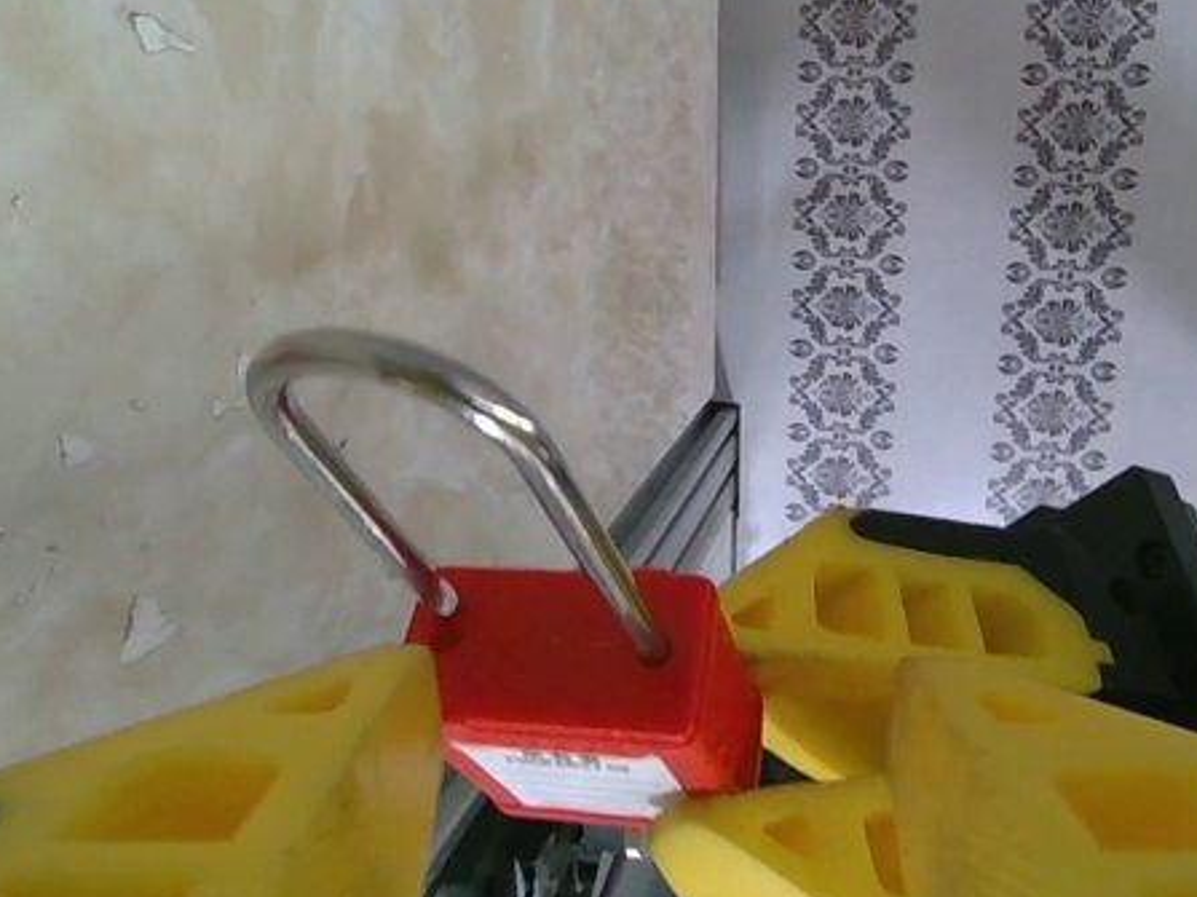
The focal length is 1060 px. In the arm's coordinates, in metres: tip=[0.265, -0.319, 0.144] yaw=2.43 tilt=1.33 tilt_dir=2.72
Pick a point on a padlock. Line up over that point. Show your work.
Padlock: at (595, 684)
Going straight down, the gripper lands: left of the image
Gap right in the image ≈ 0.022 m
Gap up in the image ≈ -0.012 m
Image right, in the arm's axes = (cos(yaw), sin(yaw)) = (cos(2.43), sin(2.43)) = (-0.757, 0.653)
Image up, in the arm's axes = (-sin(yaw), cos(yaw)) = (-0.653, -0.757)
Move = gap right * image right + gap up * image up = 0.022 * (-0.757, 0.653) + (-0.012) * (-0.653, -0.757) = (-0.009, 0.023) m
New position = tip + move = (0.265, -0.319) + (-0.009, 0.023) = (0.256, -0.296) m
Distance to move = sqrt((-0.009)^2 + 0.023^2) = 0.025 m
Lined up to begin with (within 0.02 m)? 0.025 >= 0.02, so no
